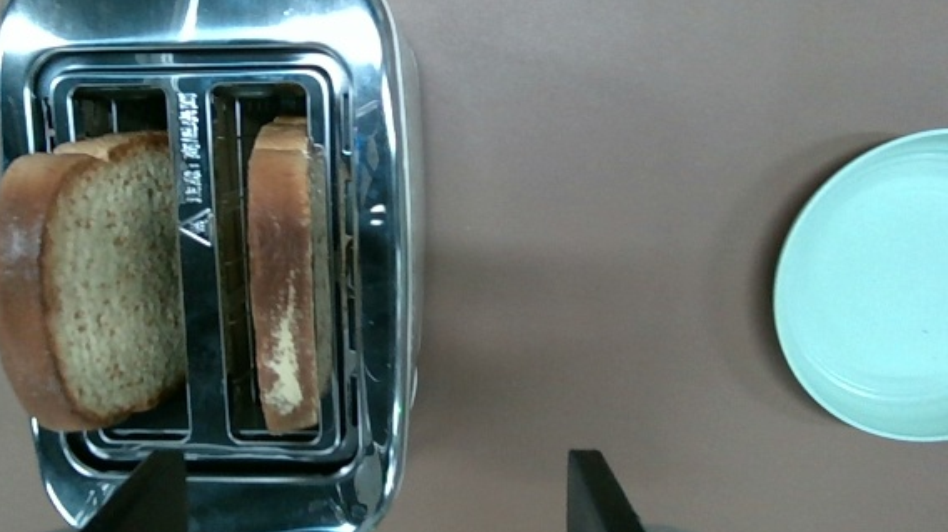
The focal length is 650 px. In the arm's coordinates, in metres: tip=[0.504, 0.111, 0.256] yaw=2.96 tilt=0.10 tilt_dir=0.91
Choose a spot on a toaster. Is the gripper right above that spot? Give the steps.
Toaster: at (177, 25)
Where the gripper would land: (403, 337)
Offset right in the image ≈ -0.078 m
Offset up in the image ≈ 0.118 m
Image right, in the arm's axes = (cos(yaw), sin(yaw)) = (cos(2.96), sin(2.96)) = (-0.984, 0.181)
Image up, in the arm's axes = (-sin(yaw), cos(yaw)) = (-0.181, -0.984)
Move = offset right × image right + offset up × image up = -0.078 × (-0.984, 0.181) + 0.118 × (-0.181, -0.984) = (0.055, -0.130) m
Target = tip + move = (0.504, 0.111) + (0.055, -0.130) = (0.559, -0.019) m
Length of the move = √(0.055² + (-0.130)²) = 0.141 m
Lined up (within 0.02 m)? 0.141 ≥ 0.02, so no
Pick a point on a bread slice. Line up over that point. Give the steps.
Bread slice: at (82, 239)
Where the gripper would land: (403, 337)
Offset right in the image ≈ -0.104 m
Offset up in the image ≈ 0.047 m
Image right, in the arm's axes = (cos(yaw), sin(yaw)) = (cos(2.96), sin(2.96)) = (-0.984, 0.181)
Image up, in the arm's axes = (-sin(yaw), cos(yaw)) = (-0.181, -0.984)
Move = offset right × image right + offset up × image up = -0.104 × (-0.984, 0.181) + 0.047 × (-0.181, -0.984) = (0.094, -0.065) m
Target = tip + move = (0.504, 0.111) + (0.094, -0.065) = (0.598, 0.046) m
Length of the move = √(0.094² + (-0.065)²) = 0.114 m
Already lined up (within 0.02 m)? 0.114 ≥ 0.02, so no
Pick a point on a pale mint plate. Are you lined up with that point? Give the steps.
Pale mint plate: at (860, 286)
Where the gripper would land: (403, 337)
Offset right in the image ≈ 0.283 m
Offset up in the image ≈ -0.033 m (measured parallel to the ground, though from here the point appears above the landing spot)
Image right, in the arm's axes = (cos(yaw), sin(yaw)) = (cos(2.96), sin(2.96)) = (-0.984, 0.181)
Image up, in the arm's axes = (-sin(yaw), cos(yaw)) = (-0.181, -0.984)
Move = offset right × image right + offset up × image up = 0.283 × (-0.984, 0.181) + (-0.033) × (-0.181, -0.984) = (-0.272, 0.084) m
Target = tip + move = (0.504, 0.111) + (-0.272, 0.084) = (0.232, 0.195) m
Length of the move = √((-0.272)² + 0.084²) = 0.285 m
Lined up (within 0.02 m)? 0.285 ≥ 0.02, so no
